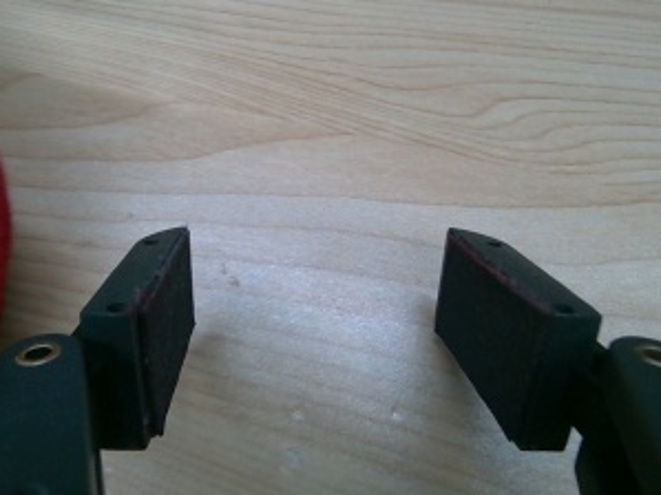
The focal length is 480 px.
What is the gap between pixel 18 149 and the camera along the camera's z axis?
0.458 feet

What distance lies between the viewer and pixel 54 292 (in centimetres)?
11.8

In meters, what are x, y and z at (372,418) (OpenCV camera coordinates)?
(0.009, 0.038, 0.107)

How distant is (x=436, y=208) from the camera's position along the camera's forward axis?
0.134 meters

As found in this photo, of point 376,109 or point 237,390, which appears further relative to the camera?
point 376,109

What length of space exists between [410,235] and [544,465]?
0.059m

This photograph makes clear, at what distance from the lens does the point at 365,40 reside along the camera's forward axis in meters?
0.165

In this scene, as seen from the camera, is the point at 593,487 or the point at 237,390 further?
the point at 237,390

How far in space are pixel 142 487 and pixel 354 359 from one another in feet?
0.177

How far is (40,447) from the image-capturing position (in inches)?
1.82

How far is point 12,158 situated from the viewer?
138mm

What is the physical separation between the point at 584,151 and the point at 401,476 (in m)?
0.104

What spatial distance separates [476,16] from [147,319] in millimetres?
158

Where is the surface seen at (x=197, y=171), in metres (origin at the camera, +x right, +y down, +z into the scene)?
(-0.039, -0.022, 0.137)

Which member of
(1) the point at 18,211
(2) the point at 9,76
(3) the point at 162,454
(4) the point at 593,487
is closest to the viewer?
(4) the point at 593,487

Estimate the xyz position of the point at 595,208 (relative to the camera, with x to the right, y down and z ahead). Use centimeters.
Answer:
(7.0, -1.0, 13.6)

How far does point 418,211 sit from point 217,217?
0.055 meters

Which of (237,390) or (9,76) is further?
(9,76)

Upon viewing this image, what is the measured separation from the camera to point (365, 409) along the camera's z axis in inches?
4.25

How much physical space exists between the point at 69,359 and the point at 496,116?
13.5cm

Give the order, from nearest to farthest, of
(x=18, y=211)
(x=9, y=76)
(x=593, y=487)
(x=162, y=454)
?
(x=593, y=487), (x=162, y=454), (x=18, y=211), (x=9, y=76)

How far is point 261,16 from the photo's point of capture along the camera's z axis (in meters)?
0.170

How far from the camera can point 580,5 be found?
176 mm
